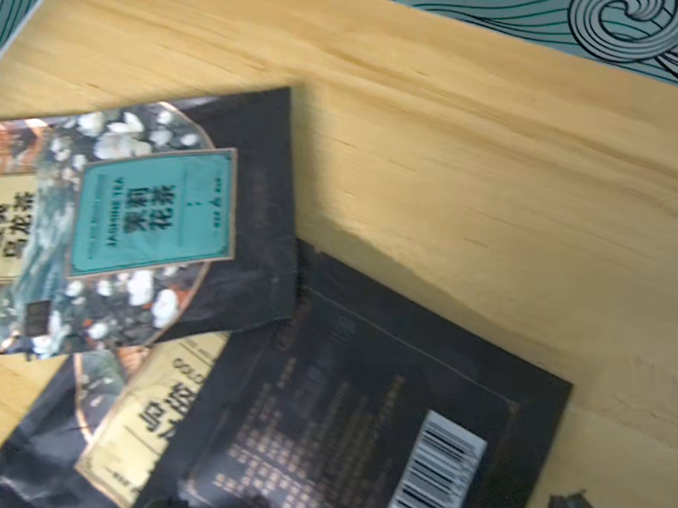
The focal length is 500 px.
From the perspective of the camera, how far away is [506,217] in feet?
0.51

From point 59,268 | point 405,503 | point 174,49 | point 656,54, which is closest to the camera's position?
point 405,503

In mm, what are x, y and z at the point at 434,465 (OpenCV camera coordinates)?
(26, 52, 135)

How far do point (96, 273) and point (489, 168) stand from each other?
5.00 inches

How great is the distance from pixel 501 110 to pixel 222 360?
0.12 meters

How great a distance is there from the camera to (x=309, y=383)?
0.465ft

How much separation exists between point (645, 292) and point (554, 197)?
3.7cm

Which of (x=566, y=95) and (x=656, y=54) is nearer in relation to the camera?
(x=566, y=95)

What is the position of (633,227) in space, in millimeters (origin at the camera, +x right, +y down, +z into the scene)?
(91, -8, 151)

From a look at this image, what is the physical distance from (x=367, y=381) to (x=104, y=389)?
0.08 m

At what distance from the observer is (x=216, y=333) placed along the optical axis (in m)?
0.15

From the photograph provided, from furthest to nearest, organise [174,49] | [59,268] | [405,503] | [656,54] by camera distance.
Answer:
[656,54], [174,49], [59,268], [405,503]

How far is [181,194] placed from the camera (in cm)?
16.3

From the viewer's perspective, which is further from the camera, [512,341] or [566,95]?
[566,95]

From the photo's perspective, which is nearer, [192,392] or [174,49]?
[192,392]

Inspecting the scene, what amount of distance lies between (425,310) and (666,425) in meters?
0.07

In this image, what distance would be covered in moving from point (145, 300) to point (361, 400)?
2.76 inches

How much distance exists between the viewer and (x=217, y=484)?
0.450ft

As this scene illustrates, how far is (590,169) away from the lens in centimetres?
15.8

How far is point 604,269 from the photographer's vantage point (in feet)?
0.49

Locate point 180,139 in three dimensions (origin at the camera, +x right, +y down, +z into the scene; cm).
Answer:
(-5.3, -3.6, 17.2)

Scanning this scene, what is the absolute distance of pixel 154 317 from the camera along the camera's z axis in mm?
151

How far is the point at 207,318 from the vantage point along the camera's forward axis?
149 millimetres
